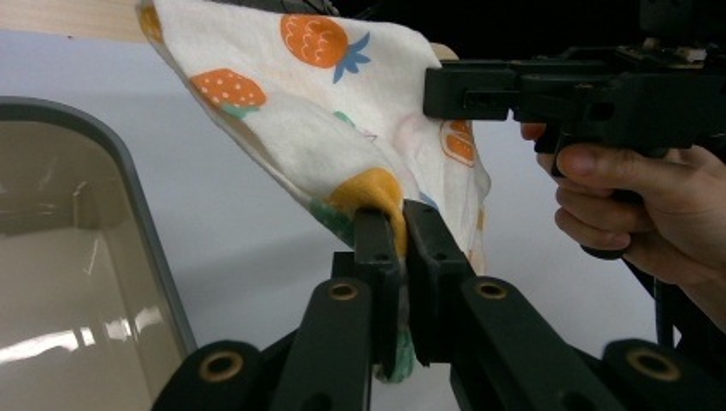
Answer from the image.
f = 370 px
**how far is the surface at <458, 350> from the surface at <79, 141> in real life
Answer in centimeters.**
19.3 cm.

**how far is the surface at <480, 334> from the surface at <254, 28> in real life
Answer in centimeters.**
11.3 cm.

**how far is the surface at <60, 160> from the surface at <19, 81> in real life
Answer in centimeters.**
12.5 cm.

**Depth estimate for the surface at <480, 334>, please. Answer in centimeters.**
6.1 cm.

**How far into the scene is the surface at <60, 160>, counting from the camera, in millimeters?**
185 mm.

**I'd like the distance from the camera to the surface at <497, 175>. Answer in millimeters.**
508 mm.

